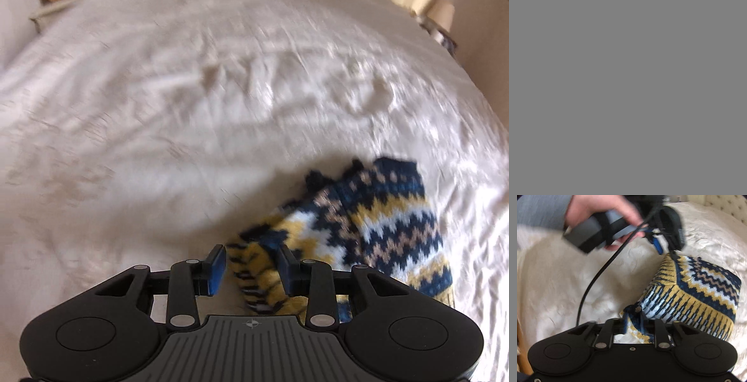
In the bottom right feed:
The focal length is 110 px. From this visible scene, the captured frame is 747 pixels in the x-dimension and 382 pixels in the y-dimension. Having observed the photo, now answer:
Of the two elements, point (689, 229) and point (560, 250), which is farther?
point (689, 229)

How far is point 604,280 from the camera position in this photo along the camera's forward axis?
218 mm

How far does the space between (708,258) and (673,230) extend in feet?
0.716

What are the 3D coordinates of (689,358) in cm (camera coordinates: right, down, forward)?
(2.9, 3.6, 4.2)

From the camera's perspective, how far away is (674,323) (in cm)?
8.5

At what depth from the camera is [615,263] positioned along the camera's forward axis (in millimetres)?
242

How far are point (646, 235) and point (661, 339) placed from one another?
0.172m

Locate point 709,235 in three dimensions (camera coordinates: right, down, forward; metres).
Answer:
(0.344, -0.247, 0.345)

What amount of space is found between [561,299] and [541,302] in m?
0.060

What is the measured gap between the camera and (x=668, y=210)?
9.8cm

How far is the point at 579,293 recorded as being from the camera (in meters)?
0.205

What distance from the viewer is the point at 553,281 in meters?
0.219

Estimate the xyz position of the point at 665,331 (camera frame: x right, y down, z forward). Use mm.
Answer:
(24, 31, 72)

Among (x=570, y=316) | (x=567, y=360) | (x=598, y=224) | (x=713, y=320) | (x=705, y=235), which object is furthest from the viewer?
(x=705, y=235)

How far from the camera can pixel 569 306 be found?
0.620 ft

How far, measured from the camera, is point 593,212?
0.087 metres

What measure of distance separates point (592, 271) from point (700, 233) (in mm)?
450

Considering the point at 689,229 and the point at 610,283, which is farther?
the point at 689,229

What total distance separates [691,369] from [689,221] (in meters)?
0.625

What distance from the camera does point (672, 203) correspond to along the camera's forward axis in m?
0.639

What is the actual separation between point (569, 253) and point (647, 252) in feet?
0.764

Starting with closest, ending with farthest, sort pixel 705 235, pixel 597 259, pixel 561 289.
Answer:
1. pixel 561 289
2. pixel 597 259
3. pixel 705 235

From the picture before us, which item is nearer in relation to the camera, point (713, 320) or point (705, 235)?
point (713, 320)
